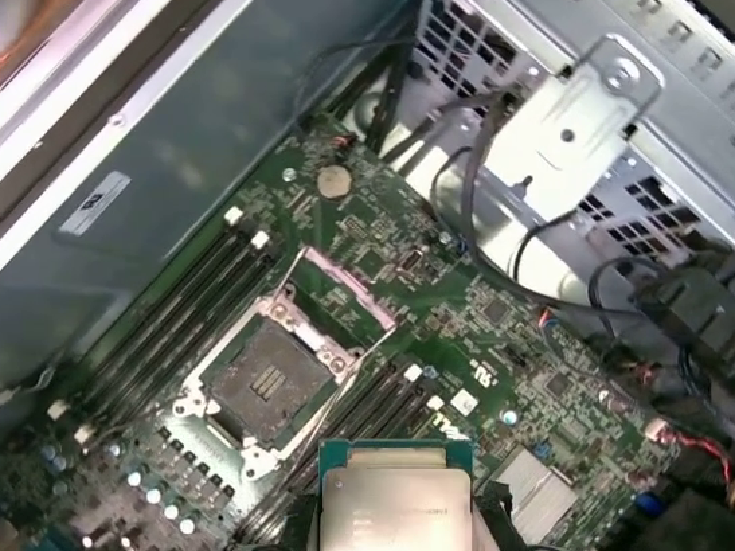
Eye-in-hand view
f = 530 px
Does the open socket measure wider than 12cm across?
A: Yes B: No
B

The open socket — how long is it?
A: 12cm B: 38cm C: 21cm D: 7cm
A

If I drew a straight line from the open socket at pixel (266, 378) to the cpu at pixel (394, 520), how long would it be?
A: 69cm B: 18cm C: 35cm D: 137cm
B

